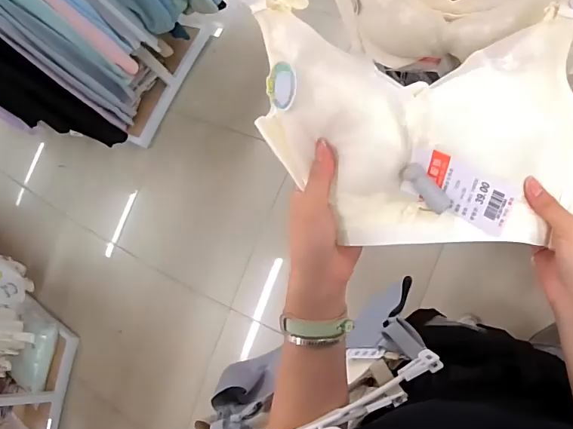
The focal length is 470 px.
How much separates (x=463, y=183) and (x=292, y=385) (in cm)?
24.4

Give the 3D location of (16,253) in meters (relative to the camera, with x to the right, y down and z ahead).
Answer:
(-1.353, 0.176, 2.005)

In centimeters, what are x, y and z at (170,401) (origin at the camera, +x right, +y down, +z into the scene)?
(-45.5, 66.9, 158.1)

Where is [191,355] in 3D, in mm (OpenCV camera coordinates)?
(-355, 493, 1595)

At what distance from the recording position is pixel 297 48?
33.5 centimetres

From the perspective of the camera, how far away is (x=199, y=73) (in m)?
1.794

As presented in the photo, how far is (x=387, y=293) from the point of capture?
134.2 cm

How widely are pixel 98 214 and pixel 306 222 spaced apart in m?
1.799

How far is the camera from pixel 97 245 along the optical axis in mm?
1912

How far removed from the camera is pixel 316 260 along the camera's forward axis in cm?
37.8

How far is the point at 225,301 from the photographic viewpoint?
1630mm

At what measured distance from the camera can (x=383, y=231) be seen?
0.369 meters

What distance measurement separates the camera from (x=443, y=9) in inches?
15.88

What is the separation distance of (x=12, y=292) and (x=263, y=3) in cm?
135.3

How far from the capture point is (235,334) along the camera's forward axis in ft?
5.181

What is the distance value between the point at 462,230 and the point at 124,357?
1.616 m
